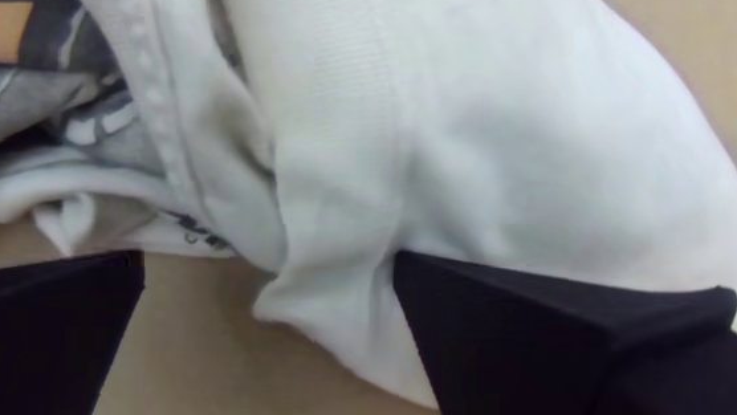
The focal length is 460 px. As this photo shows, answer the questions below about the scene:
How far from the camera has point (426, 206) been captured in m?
0.10

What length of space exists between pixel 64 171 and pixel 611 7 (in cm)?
21.7

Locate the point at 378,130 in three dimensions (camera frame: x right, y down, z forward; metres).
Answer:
(0.002, -0.015, 0.089)

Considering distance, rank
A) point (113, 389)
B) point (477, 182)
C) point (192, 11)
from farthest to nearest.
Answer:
point (113, 389) > point (477, 182) > point (192, 11)

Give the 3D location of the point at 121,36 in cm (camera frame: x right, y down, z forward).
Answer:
(-4.8, -3.3, 7.5)

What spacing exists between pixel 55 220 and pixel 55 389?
0.207 ft

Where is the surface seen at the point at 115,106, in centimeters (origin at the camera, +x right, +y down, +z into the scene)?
(-6.2, -2.4, 9.8)

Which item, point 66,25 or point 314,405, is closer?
point 66,25

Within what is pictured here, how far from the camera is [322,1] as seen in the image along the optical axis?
84mm

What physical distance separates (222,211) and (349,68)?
0.133 feet

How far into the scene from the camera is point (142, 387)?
12.3 centimetres

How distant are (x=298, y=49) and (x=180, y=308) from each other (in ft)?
0.29

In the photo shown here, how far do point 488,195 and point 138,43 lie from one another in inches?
3.13

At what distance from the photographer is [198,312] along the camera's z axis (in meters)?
0.13

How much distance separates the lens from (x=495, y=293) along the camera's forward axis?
0.07 meters

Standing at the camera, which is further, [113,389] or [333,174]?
[113,389]

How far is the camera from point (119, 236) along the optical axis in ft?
0.37

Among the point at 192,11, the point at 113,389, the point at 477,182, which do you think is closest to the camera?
the point at 192,11

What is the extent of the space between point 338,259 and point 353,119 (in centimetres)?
3.1

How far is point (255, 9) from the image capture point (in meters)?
0.08

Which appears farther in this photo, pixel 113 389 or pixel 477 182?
pixel 113 389

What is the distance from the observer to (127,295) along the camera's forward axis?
0.10m

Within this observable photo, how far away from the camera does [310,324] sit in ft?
0.36
